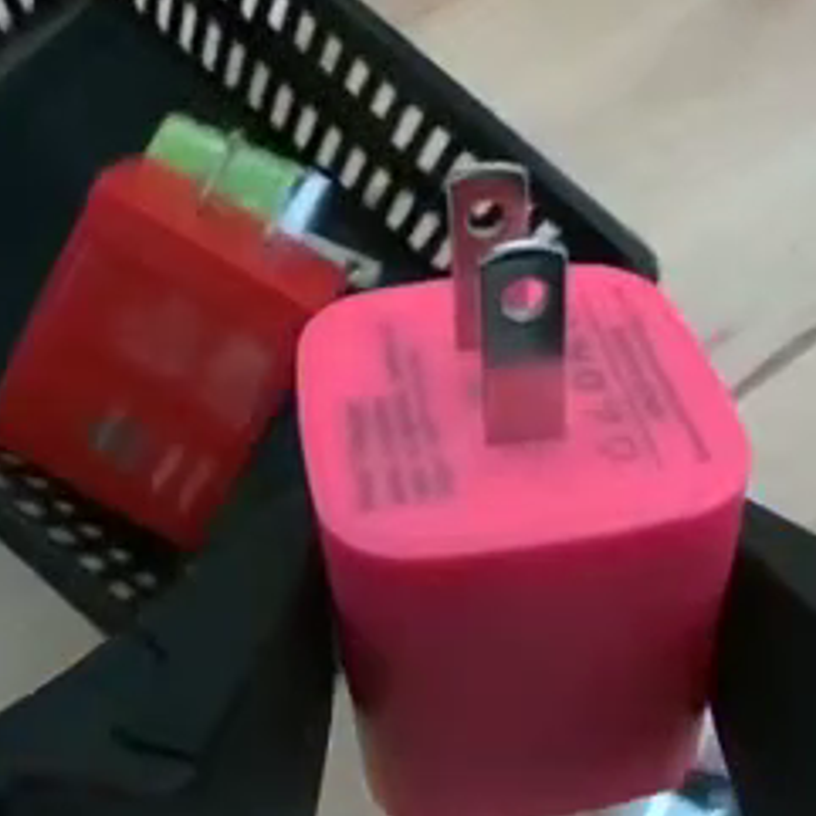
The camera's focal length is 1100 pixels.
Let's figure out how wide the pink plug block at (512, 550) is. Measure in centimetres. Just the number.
3.1
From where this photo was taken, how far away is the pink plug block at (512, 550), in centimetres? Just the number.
7.4
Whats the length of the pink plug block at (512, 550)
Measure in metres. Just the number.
0.055
